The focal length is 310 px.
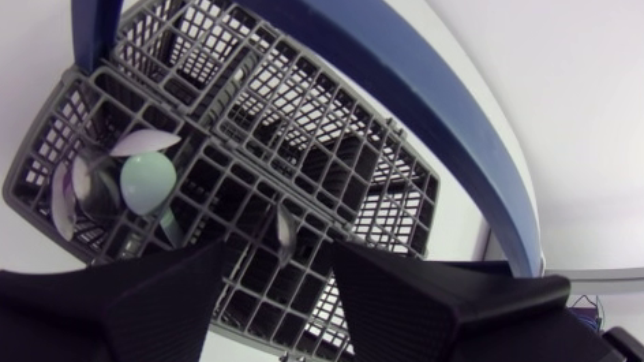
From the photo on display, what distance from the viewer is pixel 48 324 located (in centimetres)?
3.3

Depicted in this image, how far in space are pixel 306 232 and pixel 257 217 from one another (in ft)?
0.09

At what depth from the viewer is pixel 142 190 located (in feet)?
0.33

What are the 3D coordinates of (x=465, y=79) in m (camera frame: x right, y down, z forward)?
(0.279, -0.186, 0.522)

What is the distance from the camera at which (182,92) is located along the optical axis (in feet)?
0.41

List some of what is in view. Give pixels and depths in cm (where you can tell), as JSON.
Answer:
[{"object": "mint green utensil", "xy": [146, 179], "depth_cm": 9.9}, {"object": "basket", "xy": [386, 198]}]

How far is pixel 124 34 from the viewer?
0.352 ft

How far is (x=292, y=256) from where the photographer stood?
5.61 inches

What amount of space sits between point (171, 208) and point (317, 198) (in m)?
0.07

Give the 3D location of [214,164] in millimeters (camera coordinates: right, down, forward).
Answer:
(-45, -7, 126)

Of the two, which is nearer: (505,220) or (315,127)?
(505,220)

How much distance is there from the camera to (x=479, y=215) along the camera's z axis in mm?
489

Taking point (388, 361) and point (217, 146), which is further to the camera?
point (217, 146)

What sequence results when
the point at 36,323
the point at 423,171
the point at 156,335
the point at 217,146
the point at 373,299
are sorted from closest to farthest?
the point at 36,323, the point at 156,335, the point at 373,299, the point at 217,146, the point at 423,171

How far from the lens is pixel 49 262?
0.516 feet

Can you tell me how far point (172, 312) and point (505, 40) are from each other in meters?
0.66

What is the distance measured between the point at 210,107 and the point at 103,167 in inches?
2.28

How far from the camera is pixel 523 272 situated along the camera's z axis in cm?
9.6
